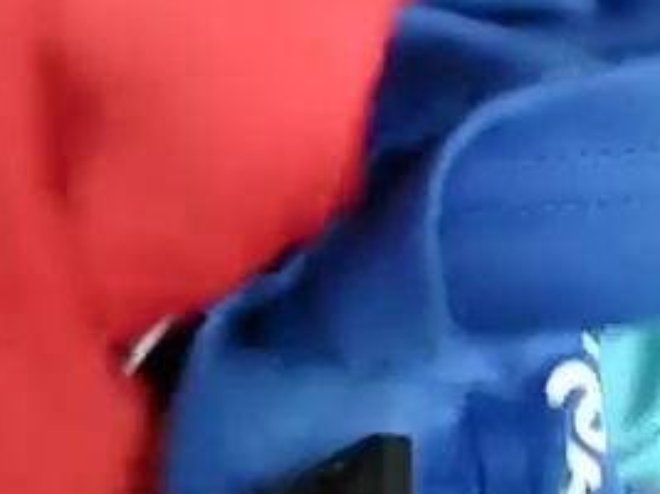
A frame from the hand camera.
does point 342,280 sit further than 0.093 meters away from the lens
Yes.
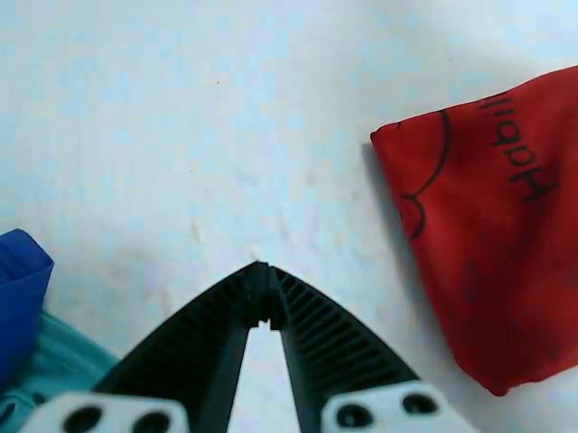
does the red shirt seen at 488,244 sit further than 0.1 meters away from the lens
Yes.
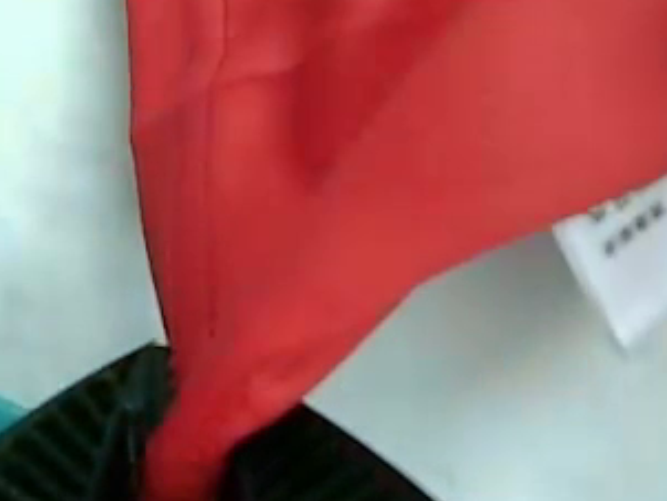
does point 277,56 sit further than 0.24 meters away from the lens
No.
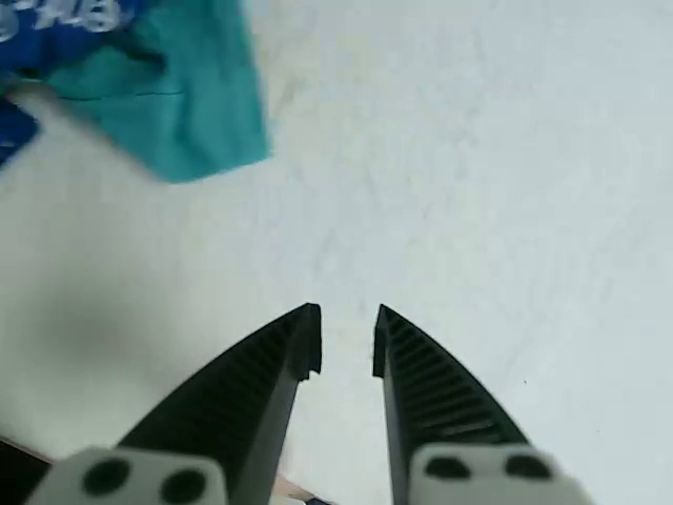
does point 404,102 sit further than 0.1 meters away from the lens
Yes.
